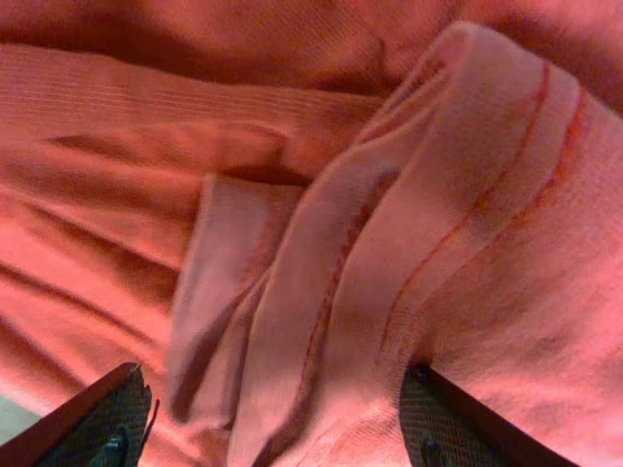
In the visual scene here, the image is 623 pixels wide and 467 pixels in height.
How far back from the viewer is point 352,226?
3.09 inches

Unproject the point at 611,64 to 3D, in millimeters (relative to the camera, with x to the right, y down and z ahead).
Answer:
(55, -31, 82)

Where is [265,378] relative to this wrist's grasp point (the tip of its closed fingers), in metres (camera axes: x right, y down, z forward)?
(0.000, -0.005, -0.010)

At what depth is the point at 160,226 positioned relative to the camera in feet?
0.266

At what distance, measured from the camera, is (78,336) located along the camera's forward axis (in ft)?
0.352

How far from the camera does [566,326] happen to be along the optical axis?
0.278 ft

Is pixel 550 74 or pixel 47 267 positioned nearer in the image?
pixel 550 74

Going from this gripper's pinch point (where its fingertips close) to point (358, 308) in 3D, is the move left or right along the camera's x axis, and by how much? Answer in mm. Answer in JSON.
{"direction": "right", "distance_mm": 18}

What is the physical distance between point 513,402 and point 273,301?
0.185 ft

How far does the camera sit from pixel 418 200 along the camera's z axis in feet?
0.240

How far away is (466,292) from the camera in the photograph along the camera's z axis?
3.26 inches

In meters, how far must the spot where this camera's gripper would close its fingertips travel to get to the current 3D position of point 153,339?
0.033

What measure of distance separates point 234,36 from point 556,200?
60mm

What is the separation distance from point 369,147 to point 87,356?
0.303ft

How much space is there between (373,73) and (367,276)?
37mm

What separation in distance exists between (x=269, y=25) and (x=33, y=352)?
0.103m

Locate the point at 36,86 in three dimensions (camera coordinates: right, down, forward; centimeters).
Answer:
(-4.1, -2.2, 5.9)

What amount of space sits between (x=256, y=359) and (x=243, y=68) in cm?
5.5

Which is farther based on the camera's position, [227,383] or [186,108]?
[227,383]

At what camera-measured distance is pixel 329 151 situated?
0.078 m

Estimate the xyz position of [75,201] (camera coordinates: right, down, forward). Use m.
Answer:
(-0.046, -0.006, 0.078)

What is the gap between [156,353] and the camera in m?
0.108

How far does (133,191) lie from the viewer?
79mm

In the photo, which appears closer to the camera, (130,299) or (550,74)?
(550,74)
